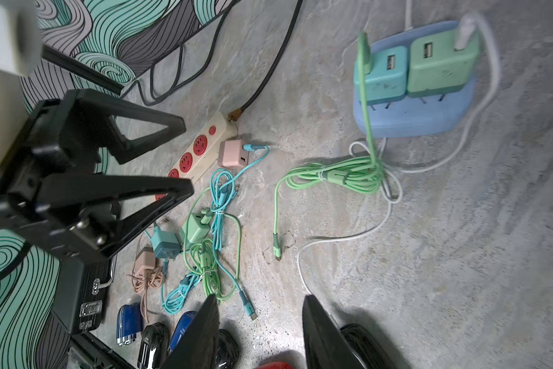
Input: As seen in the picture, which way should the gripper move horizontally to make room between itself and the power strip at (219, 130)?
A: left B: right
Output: B
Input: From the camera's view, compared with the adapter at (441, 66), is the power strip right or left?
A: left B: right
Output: A
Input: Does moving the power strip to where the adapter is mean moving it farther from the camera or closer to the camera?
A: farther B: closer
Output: B
